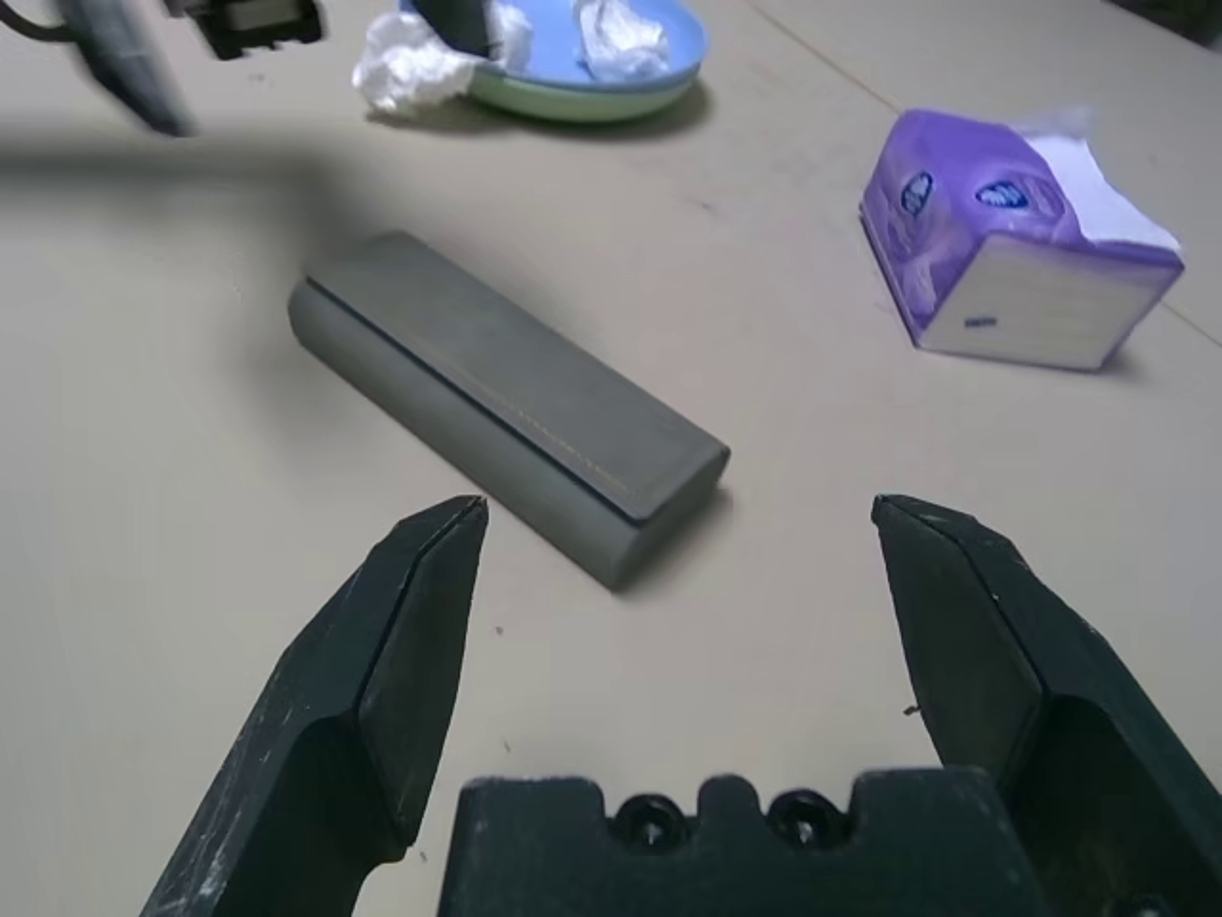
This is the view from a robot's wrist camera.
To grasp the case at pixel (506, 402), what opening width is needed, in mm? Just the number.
57

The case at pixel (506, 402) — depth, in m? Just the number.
0.231

